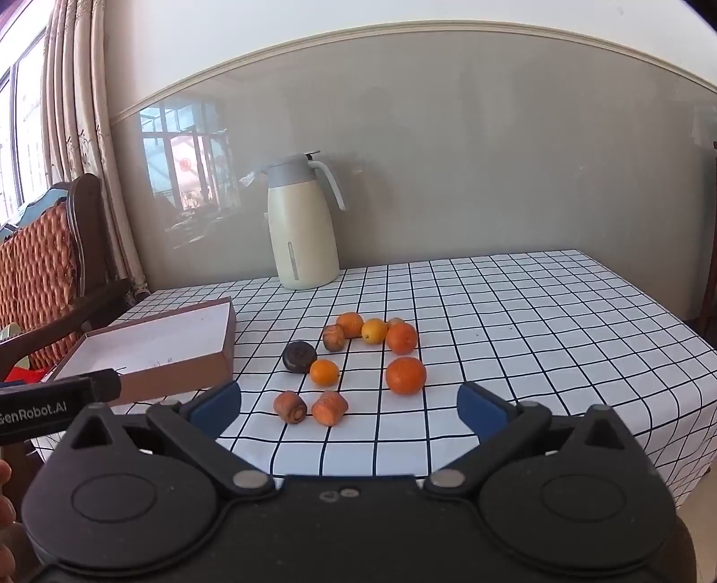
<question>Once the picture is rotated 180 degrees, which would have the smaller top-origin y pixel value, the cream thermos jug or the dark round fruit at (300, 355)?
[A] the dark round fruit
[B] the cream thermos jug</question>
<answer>A</answer>
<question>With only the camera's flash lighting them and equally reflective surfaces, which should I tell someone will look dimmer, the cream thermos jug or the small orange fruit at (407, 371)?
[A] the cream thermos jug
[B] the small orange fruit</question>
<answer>A</answer>
